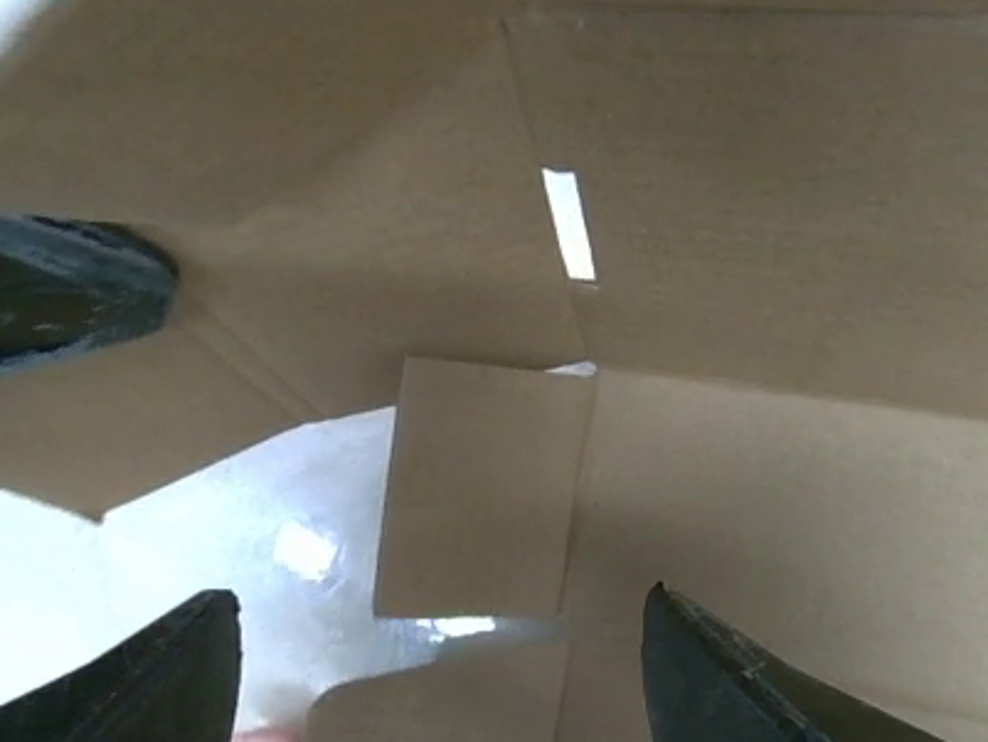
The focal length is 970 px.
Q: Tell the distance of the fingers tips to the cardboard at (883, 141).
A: It's 88 millimeters.
